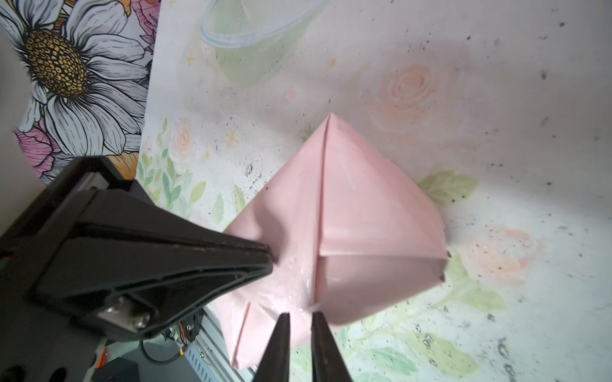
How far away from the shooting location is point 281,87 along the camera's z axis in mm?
278

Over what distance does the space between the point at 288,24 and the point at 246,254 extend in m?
0.288

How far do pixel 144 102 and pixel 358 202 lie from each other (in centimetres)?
64.8

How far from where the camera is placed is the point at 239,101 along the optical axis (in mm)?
322

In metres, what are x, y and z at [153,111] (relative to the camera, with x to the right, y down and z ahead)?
(-0.319, -0.186, 0.467)

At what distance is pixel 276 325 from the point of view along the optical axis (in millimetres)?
84

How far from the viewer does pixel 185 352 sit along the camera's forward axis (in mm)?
415

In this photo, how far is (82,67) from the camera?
1.430 feet

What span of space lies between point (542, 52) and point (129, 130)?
27.98 inches

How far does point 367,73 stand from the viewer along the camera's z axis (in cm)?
21.8

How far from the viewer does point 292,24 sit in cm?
26.7

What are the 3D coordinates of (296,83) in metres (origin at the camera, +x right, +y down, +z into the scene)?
(-0.005, -0.138, 0.266)

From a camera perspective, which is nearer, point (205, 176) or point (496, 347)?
point (496, 347)

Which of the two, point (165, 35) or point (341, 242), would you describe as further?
point (165, 35)

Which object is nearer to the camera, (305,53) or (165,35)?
(305,53)

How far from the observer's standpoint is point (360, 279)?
92mm
